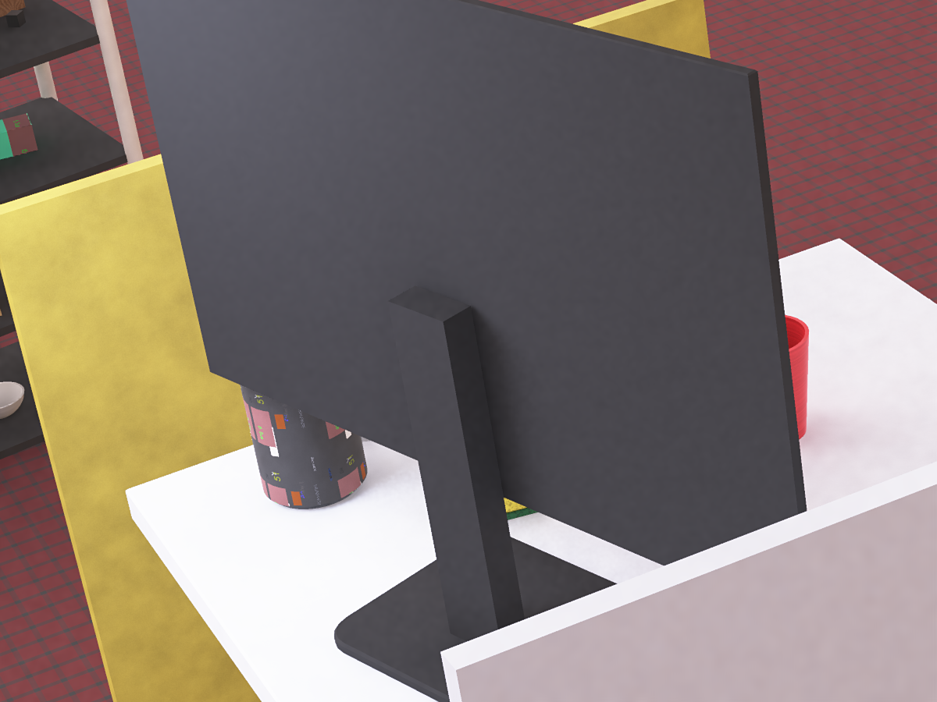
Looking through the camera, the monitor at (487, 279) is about 1.82 metres away.
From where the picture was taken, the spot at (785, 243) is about 4.00 metres away.
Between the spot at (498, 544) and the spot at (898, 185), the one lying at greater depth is the spot at (898, 185).
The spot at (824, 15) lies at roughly 4.71 metres from the camera.
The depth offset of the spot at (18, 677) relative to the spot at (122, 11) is -1.92 metres.
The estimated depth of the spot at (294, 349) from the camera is 2.04 metres.
